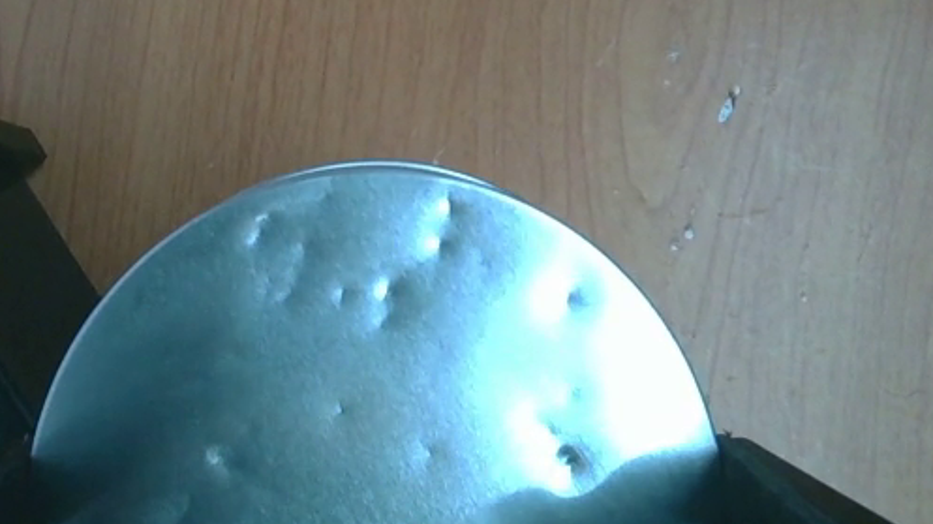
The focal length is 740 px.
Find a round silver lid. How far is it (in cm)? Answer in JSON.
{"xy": [372, 423], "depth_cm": 8.4}
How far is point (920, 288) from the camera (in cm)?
18.4
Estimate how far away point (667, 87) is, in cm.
19.3
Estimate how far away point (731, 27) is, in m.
0.192
